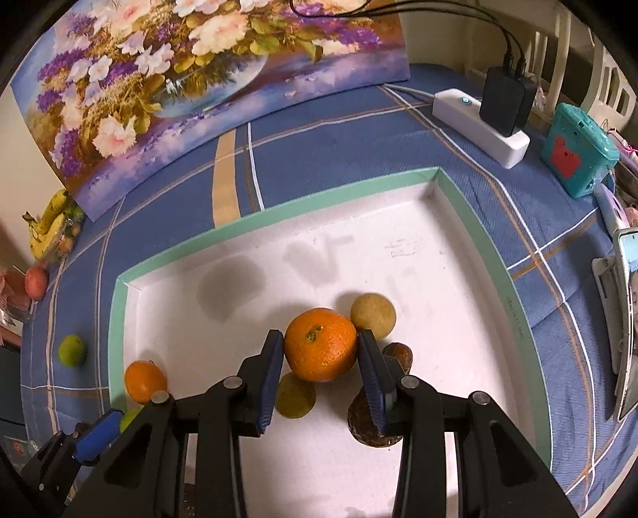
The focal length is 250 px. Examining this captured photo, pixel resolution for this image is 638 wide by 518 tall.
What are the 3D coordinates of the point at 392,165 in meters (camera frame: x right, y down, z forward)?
(0.064, -0.093, 0.191)

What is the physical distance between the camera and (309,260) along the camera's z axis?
0.169 meters

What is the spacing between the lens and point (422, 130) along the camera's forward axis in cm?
20.9

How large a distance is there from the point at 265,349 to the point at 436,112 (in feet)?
0.960

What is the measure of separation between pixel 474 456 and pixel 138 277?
0.252 metres

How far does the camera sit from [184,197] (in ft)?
0.755

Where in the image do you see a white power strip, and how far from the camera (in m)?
[479, 128], 0.173 m

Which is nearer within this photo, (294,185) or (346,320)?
(346,320)

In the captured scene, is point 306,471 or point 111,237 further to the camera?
point 111,237

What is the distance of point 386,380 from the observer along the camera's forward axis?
8.0cm

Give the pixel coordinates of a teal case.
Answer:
(578,152)

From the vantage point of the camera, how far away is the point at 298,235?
17.9 cm

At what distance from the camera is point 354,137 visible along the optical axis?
0.709 ft

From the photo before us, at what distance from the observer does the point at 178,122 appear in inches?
9.61

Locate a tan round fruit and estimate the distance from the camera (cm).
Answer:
[373,317], 12.3 cm

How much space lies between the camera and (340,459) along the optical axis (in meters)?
0.112

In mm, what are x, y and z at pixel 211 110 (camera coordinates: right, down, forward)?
(-141, -216, 247)

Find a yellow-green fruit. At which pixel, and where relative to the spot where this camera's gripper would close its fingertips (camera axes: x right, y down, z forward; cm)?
[295,399], offset (-1.3, 3.0, -1.2)

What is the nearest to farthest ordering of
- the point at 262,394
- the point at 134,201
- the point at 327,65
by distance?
the point at 262,394, the point at 327,65, the point at 134,201

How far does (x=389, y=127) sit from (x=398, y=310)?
7.63 inches

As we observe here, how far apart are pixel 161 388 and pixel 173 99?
33.0 cm
